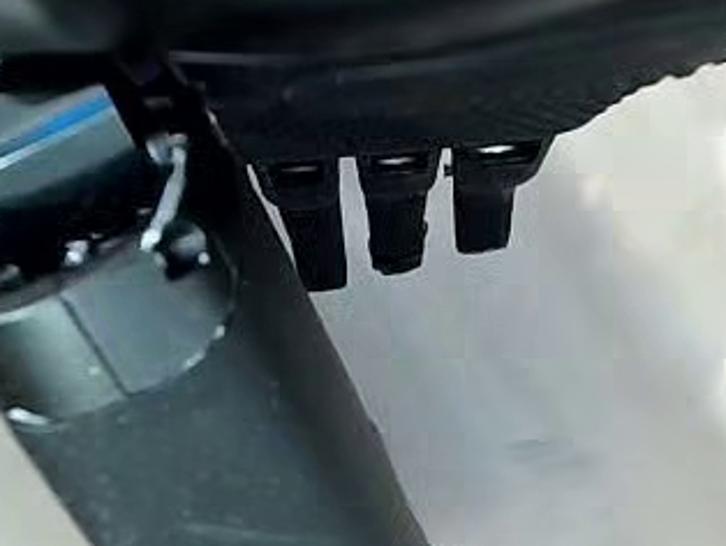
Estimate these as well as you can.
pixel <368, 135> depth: 6.8 cm
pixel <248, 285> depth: 6.2 cm
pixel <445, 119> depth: 6.7 cm
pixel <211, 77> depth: 5.7 cm
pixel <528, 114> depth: 6.7 cm
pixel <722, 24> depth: 5.9 cm
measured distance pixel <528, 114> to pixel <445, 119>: 0.8 cm
